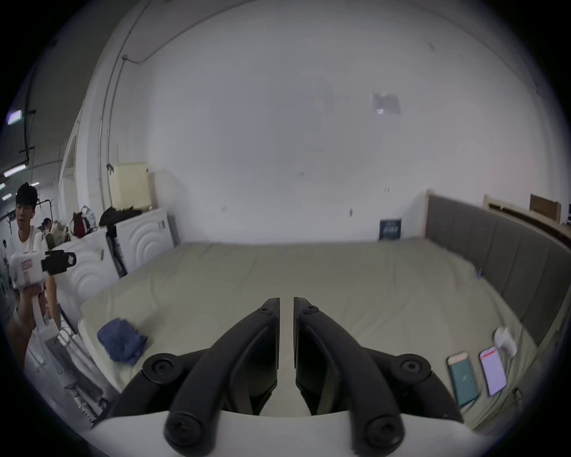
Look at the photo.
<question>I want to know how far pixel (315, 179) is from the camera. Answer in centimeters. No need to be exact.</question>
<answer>112 centimeters</answer>
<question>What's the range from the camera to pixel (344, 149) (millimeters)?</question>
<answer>1017 millimeters</answer>
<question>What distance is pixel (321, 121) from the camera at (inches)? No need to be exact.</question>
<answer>39 inches</answer>
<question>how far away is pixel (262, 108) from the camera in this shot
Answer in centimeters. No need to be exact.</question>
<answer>103 centimeters</answer>
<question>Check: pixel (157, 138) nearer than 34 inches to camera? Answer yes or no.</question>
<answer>no</answer>
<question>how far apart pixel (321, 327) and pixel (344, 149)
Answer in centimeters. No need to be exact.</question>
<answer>117 centimeters</answer>
